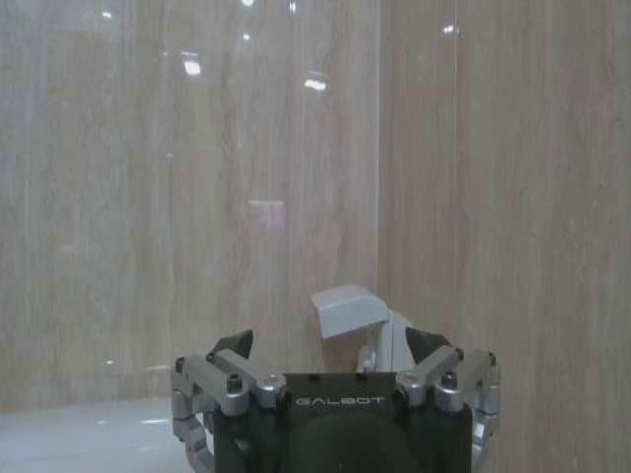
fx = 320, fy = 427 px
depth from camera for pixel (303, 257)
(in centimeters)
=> 52.1 cm
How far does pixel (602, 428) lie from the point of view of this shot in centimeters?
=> 20.3 cm
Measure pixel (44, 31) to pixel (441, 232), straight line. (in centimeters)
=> 59.4 cm
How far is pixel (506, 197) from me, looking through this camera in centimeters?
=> 28.3 cm
